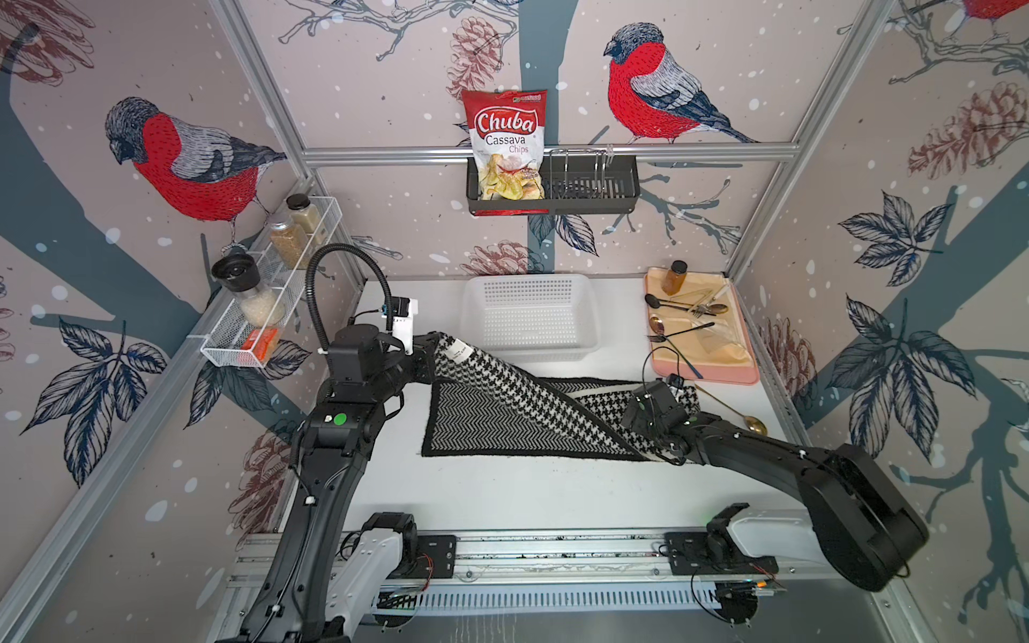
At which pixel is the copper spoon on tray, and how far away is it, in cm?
(655, 323), 108.1 cm
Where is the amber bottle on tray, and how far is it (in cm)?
(673, 281), 114.6 cm
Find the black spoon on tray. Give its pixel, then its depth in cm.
(651, 300), 115.0 cm
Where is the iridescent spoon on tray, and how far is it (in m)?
(714, 307), 1.131 m
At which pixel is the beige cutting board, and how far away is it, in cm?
(703, 321), 111.1 cm
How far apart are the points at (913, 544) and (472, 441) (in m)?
0.72
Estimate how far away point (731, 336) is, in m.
1.08
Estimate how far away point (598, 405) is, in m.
0.94
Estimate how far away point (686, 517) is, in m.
0.79
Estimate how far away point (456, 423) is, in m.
0.92
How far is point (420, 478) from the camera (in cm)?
87.6
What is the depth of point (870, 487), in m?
0.45
